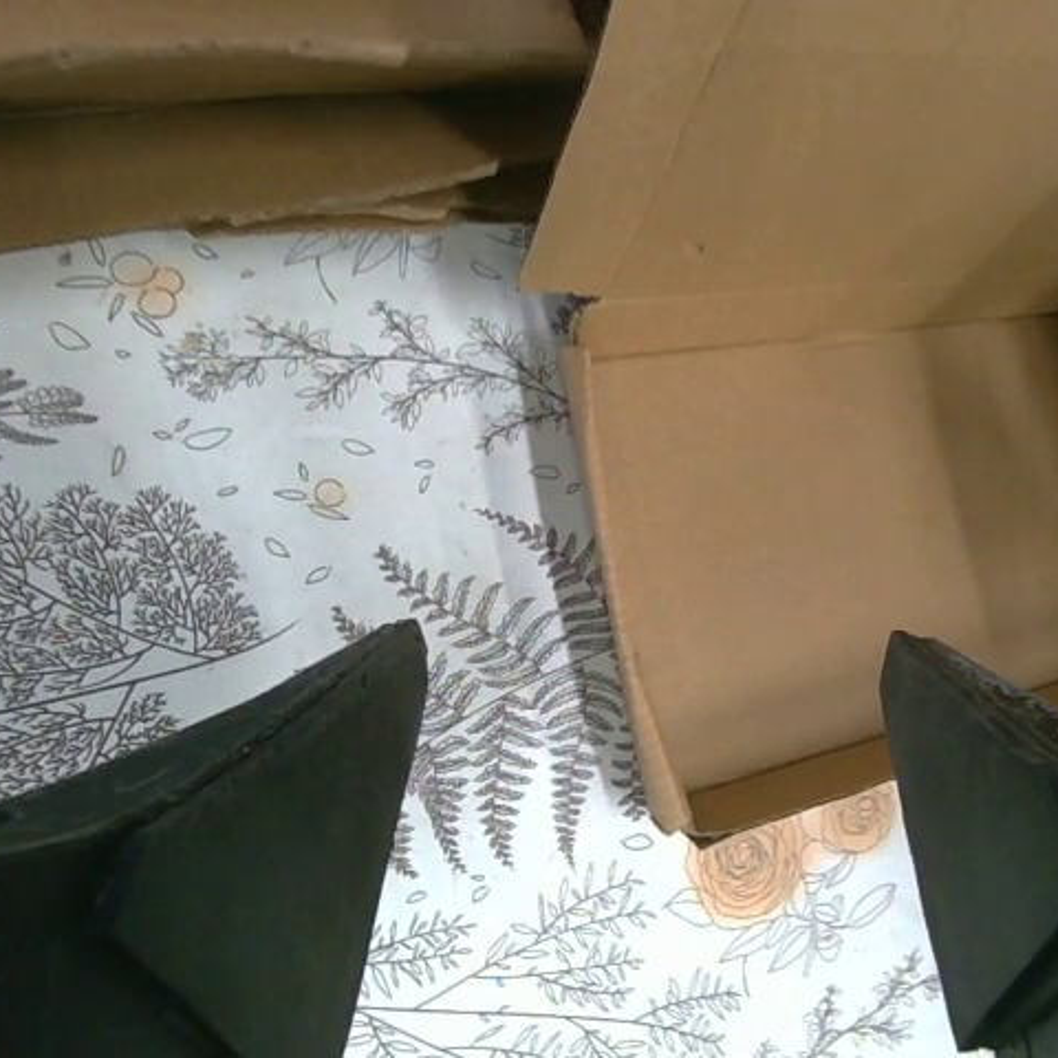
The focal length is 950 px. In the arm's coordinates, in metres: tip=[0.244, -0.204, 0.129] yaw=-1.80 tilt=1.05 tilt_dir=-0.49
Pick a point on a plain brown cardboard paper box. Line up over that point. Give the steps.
Plain brown cardboard paper box: at (865, 177)
Going straight down, the gripper lands at: (481, 657)
Gap right in the image ≈ 0.073 m
Gap up in the image ≈ 0.116 m
Image right, in the arm's axes = (cos(yaw), sin(yaw)) = (cos(-1.80), sin(-1.80)) = (-0.227, -0.974)
Image up, in the arm's axes = (-sin(yaw), cos(yaw)) = (0.974, -0.227)
Move = gap right × image right + gap up × image up = 0.073 × (-0.227, -0.974) + 0.116 × (0.974, -0.227) = (0.096, -0.097) m
Goal = tip + move = (0.244, -0.204) + (0.096, -0.097) = (0.340, -0.301) m
Distance to move = √(0.096² + (-0.097)²) = 0.136 m
Already lined up (within 0.02 m)? 0.136 ≥ 0.02, so no
